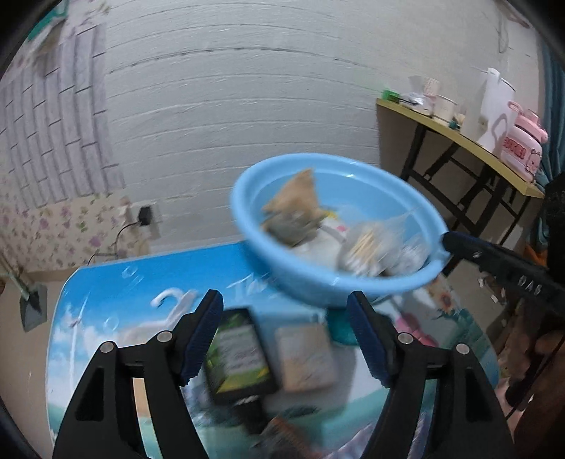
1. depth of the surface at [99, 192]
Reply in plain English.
54.4 centimeters, roughly.
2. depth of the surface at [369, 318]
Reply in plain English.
8.4 centimeters, roughly.
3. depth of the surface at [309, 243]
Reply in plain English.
21.6 centimeters, roughly.
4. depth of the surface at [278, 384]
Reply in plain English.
14.3 centimeters, roughly.
